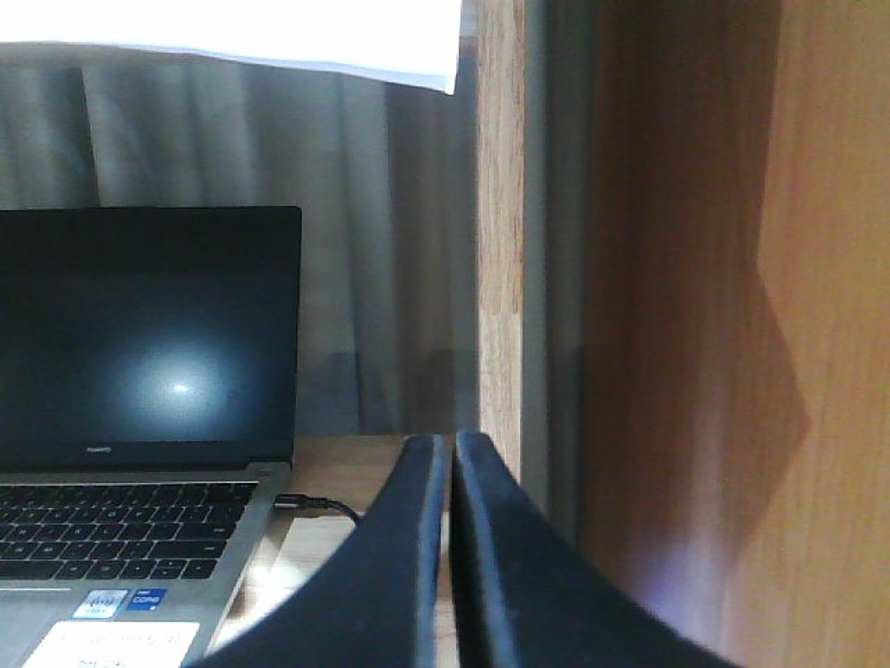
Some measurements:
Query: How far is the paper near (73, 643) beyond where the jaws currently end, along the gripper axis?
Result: 6.8 inches in the pointing direction.
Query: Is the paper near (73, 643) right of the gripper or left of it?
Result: I'd say left.
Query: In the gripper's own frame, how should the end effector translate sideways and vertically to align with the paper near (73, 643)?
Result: The gripper should go 7.5 inches left and 8.6 inches down.
